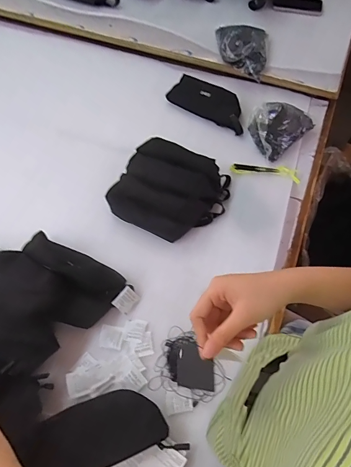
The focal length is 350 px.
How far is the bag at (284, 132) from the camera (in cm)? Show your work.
Opposite edges: (259, 152), (304, 112)
True span ~ 14.2 cm
Span in the image = sqrt((304 - 259)**2 + (152 - 112)**2) = 60 px
Distance = focal length * true span / span in the image = 350 * 14.2 / 60 = 82.8 cm
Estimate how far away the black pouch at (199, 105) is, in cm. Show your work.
Opposite edges: (166, 94), (243, 131)
True span ~ 21.5 cm
Span in the image = sqrt((243 - 166)**2 + (131 - 94)**2) = 85 px
Distance = focal length * true span / span in the image = 350 * 21.5 / 85 = 88.5 cm
